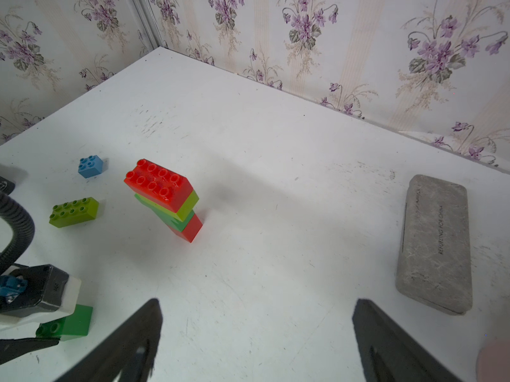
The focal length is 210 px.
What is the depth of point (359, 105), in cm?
45.7
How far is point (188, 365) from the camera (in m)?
0.250
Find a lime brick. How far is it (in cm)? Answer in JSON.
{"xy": [72, 212], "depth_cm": 35.9}
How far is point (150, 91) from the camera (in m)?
0.566
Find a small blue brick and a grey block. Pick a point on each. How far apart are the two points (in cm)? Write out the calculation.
Small blue brick: at (90, 167), depth ≈ 41.1 cm
Grey block: at (434, 265), depth ≈ 25.0 cm
Difference in the image plane ≈ 53.9 cm
Depth difference = 41.1 − 25.0 = 16.1 cm
Straight-line distance = √(difference in the image plane² + depth difference²) = √(53.9² + 16.1²) = 56.3 cm
